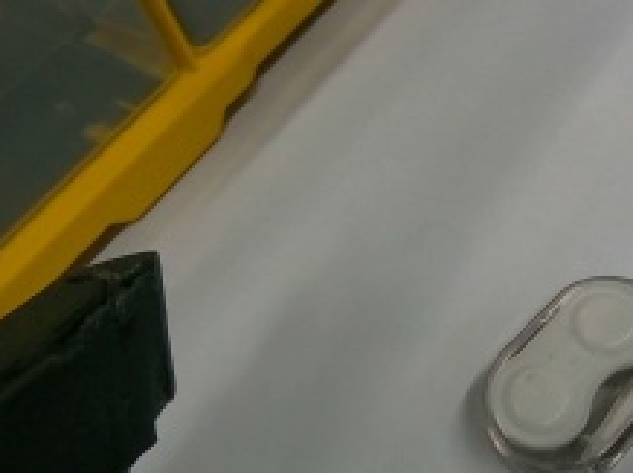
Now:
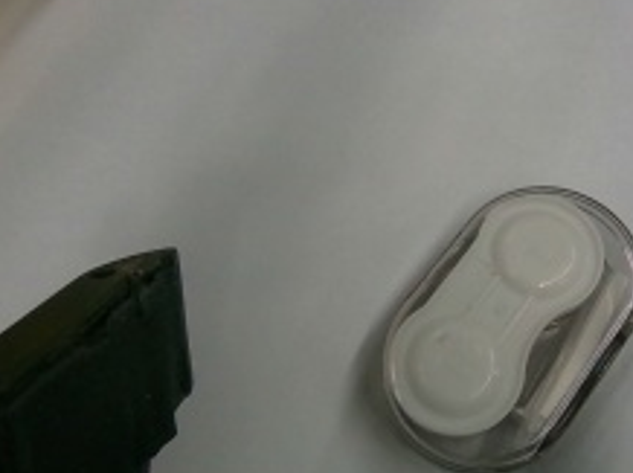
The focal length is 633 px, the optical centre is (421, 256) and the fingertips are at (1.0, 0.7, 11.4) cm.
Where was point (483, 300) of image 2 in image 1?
[562, 353]
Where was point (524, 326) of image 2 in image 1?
[591, 374]
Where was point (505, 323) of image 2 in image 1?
[577, 370]
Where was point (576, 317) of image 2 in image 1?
out of view
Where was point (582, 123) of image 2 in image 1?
out of view
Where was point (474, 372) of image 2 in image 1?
[552, 403]
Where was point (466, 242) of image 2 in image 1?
[551, 313]
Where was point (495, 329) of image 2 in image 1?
[569, 374]
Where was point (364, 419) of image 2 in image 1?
[468, 444]
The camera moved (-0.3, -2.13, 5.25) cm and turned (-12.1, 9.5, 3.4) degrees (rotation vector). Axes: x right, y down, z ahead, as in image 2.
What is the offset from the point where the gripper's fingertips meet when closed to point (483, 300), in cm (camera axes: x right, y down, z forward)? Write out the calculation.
Same point in image 1: (562, 353)
Lens distortion: small
With the camera's turn undone = (562, 353) rotated by (12.1, -9.5, -3.4) degrees = (455, 212)
Disparity in y = 212 − 300 = -88 px
Pixels from centre = 212 − 256 = -44 px
Depth = (focal length × move down − pixels from centre × move ahead) / disparity = (633 × (-2.13) − (-44) × 5.25) / (-88) = (-1348.29 − (-231)) / (-88) = -1117.29 / (-88) = 12.7 cm
Right of the camera = (x − centre x) × depth / focal length = (483 − 421) × 12.7 / 633 = 1.2 cm
Down from the camera = (y − centre y) × depth / focal length = (300 − 256) × 12.7 / 633 = 0.9 cm
Offset = (right, down, depth) − fingertips = (1.2, 0.9, 12.7) − (1.0, 0.7, 11.4) = (0.2, 0.2, 1.3) cm
Is that point where the fingertips would close? maybe
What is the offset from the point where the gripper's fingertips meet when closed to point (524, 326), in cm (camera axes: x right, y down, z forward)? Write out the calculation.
Same point in image 1: (591, 374)
Lens distortion: small
With the camera's turn undone = (591, 374) rotated by (12.1, -9.5, -3.4) degrees = (483, 231)
Disparity in y = 231 − 326 = -95 px
Pixels from centre = 231 − 256 = -25 px
Depth = (focal length × move down − pixels from centre × move ahead) / disparity = (633 × (-2.13) − (-25) × 5.25) / (-95) = (-1348.29 − (-131.25)) / (-95) = -1217.04 / (-95) = 12.8 cm
Right of the camera = (x − centre x) × depth / focal length = (524 − 421) × 12.8 / 633 = 2.1 cm
Down from the camera = (y − centre y) × depth / focal length = (326 − 256) × 12.8 / 633 = 1.4 cm
Offset = (right, down, depth) − fingertips = (2.1, 1.4, 12.8) − (1.0, 0.7, 11.4) = (1.1, 0.7, 1.4) cm
Is that point where the fingertips would close? maybe
